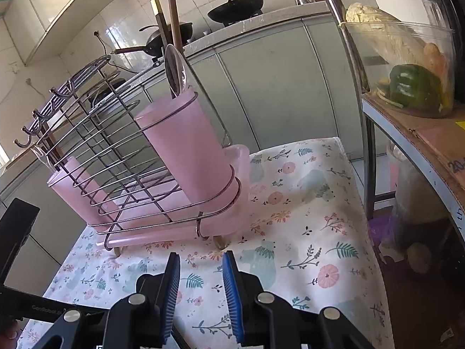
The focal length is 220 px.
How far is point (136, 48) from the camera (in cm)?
87.6
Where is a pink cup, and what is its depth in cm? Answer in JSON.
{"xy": [185, 141], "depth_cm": 18.1}
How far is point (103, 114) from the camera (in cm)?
104.9
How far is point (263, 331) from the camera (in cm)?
6.6
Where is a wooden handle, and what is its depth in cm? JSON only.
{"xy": [175, 26], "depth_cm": 14.8}
